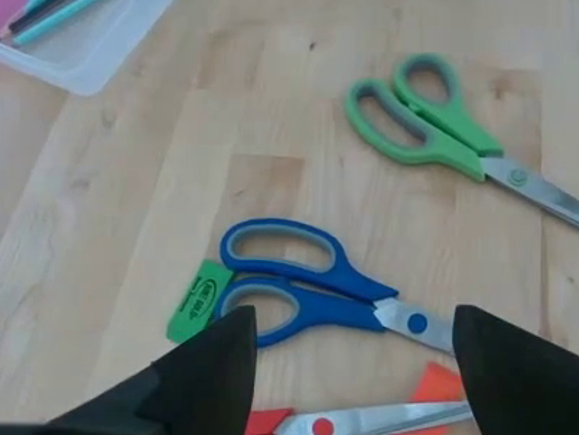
**Using screen coordinates where y increases downward, is the dy needed to move a cursor from the green eraser at (198,304) to the red scissors at (341,422) positive or negative?**
Positive

**If you rotated this photo by 180 degrees, would the red scissors at (341,422) be the lower of the two, compared with the green eraser at (198,304)?**
No

**To push the green eraser at (198,304) away from the gripper, which side of it should your hand go on, left or right, as seen from the camera?**
Right

**If the red scissors at (341,422) is dragged toward the green eraser at (198,304), which side of the red scissors at (341,422) leads, left or right?**
Left

